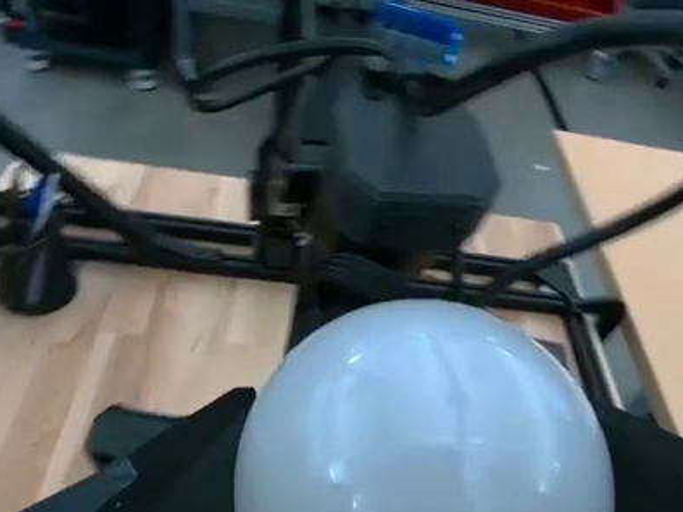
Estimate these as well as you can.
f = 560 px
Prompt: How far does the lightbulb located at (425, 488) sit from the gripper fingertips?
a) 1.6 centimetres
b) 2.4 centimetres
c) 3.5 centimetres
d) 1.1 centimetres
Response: c

